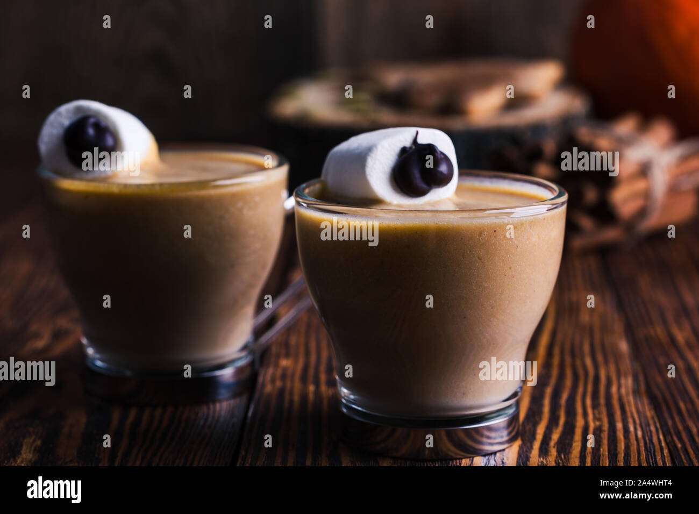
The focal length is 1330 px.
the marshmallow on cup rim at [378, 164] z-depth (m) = 0.400
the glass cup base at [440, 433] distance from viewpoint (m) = 0.403
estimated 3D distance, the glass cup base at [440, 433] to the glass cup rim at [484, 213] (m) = 0.070
